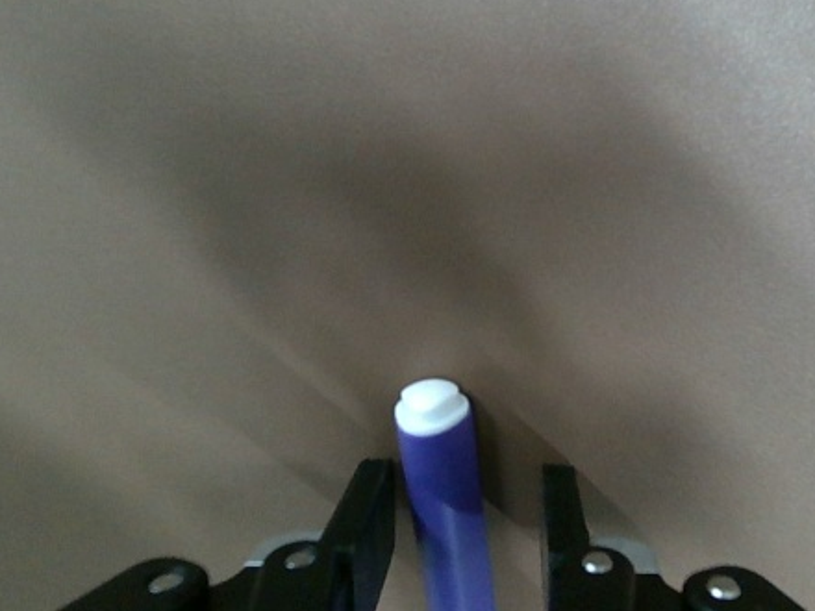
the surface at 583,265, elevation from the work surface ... 0 centimetres
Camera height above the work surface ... 13 centimetres
